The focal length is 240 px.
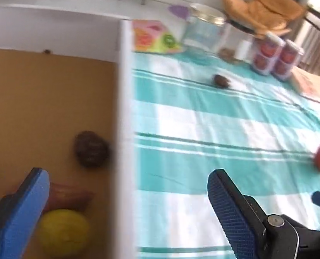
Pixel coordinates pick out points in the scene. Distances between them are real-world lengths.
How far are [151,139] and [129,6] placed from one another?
2238 mm

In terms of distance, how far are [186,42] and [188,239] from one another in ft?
1.549

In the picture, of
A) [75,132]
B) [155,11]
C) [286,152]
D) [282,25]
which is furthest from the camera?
[155,11]

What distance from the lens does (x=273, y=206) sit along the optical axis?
33.2 cm

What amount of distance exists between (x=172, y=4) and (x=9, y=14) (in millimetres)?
2633

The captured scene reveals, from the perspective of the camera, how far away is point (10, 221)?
68 millimetres

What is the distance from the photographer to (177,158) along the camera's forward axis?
1.141ft

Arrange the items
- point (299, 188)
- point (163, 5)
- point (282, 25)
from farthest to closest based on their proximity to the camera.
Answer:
1. point (163, 5)
2. point (282, 25)
3. point (299, 188)

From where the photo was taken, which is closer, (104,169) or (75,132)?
(104,169)

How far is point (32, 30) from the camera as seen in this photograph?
0.382m

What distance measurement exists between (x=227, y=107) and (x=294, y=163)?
0.601 feet

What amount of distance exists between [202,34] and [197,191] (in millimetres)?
404

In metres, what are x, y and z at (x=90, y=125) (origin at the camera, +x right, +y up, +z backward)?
(-0.099, 0.005, -0.333)

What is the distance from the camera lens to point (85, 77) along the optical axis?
0.404m

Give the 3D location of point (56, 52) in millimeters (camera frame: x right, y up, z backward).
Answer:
(-203, 152, -424)

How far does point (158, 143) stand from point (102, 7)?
6.982 ft

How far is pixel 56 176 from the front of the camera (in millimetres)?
261

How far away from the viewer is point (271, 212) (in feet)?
1.063

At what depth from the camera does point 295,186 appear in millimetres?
376

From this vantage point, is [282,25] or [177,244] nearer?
[177,244]

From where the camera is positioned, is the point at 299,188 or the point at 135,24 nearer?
the point at 299,188

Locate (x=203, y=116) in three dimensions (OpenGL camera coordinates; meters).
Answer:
(0.081, 0.023, -0.432)

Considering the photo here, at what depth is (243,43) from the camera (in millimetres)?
592
